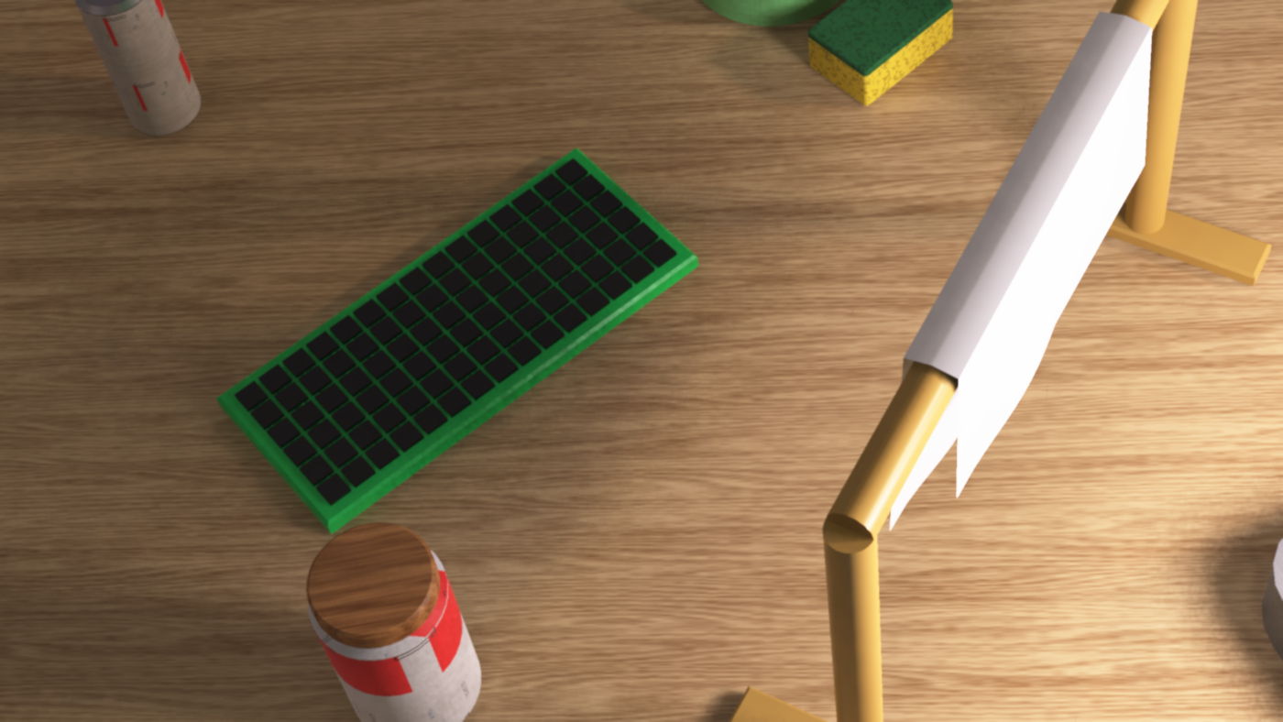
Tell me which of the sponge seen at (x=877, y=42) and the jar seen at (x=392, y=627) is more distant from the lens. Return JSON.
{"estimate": "sponge"}
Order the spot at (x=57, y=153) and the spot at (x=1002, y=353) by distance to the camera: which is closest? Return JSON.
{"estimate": "spot at (x=1002, y=353)"}
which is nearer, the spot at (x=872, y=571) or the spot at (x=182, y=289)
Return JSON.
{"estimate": "spot at (x=872, y=571)"}
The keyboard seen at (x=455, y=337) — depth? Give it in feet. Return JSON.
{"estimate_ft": 4.7}
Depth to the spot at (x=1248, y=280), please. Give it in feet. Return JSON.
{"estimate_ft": 4.6}
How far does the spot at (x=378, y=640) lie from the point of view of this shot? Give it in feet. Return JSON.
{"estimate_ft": 3.9}
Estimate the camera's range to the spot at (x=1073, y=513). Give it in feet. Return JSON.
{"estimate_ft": 4.3}
